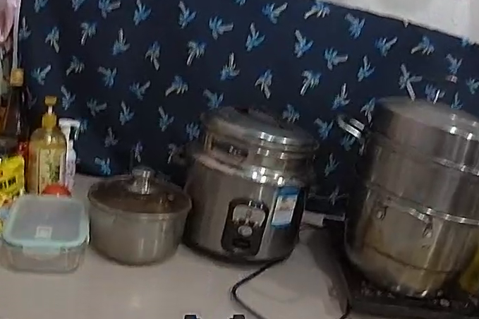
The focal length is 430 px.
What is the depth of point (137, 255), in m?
0.757
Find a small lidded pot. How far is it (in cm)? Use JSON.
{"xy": [140, 215], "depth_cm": 72.0}
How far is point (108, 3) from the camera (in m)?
0.900
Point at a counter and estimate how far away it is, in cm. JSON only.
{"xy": [157, 314], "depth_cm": 64.5}
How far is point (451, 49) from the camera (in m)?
0.866
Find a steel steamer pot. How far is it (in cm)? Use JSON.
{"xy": [431, 194], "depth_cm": 63.8}
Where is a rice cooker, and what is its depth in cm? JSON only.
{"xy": [251, 187], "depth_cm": 74.4}
